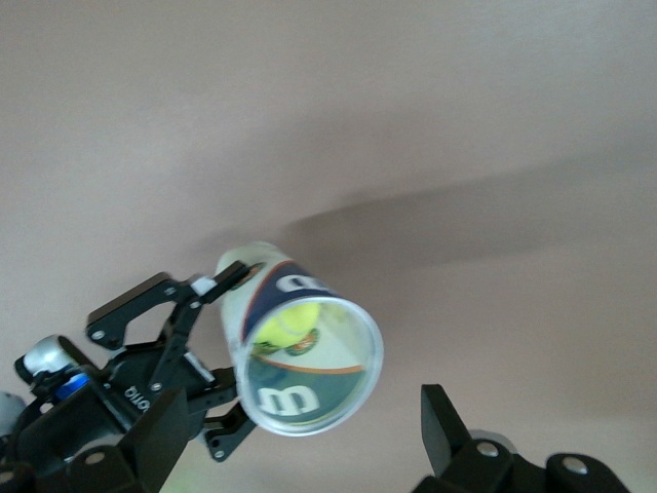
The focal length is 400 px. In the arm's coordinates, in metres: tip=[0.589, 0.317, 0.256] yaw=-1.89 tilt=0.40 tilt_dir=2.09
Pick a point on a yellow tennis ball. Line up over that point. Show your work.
Yellow tennis ball: pixel (285, 329)
Going straight down, the gripper lands at: (343, 306)
Gap right in the picture ≈ -0.039 m
Gap up in the picture ≈ -0.026 m
Picture right, in the arm's axes = (cos(yaw), sin(yaw)) = (cos(-1.89), sin(-1.89)) = (-0.314, -0.949)
Picture up, in the arm's axes = (-sin(yaw), cos(yaw)) = (0.949, -0.314)
Move = gap right · picture right + gap up · picture up = -0.039 · (-0.314, -0.949) + (-0.026) · (0.949, -0.314) = (-0.012, 0.045) m
New position = tip + move = (0.589, 0.317) + (-0.012, 0.045) = (0.577, 0.362) m
Distance to move = √((-0.012)² + 0.045²) = 0.047 m
Already lined up (within 0.02 m)? 0.047 ≥ 0.02, so no
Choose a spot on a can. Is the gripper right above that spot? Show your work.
Can: pixel (304, 346)
Going straight down, the gripper lands at: (343, 306)
Gap right in the picture ≈ -0.029 m
Gap up in the picture ≈ -0.043 m
Picture right, in the arm's axes = (cos(yaw), sin(yaw)) = (cos(-1.89), sin(-1.89)) = (-0.314, -0.949)
Picture up, in the arm's axes = (-sin(yaw), cos(yaw)) = (0.949, -0.314)
Move = gap right · picture right + gap up · picture up = -0.029 · (-0.314, -0.949) + (-0.043) · (0.949, -0.314) = (-0.032, 0.041) m
New position = tip + move = (0.589, 0.317) + (-0.032, 0.041) = (0.557, 0.358) m
Distance to move = √((-0.032)² + 0.041²) = 0.052 m
Lined up (within 0.02 m)? 0.052 ≥ 0.02, so no
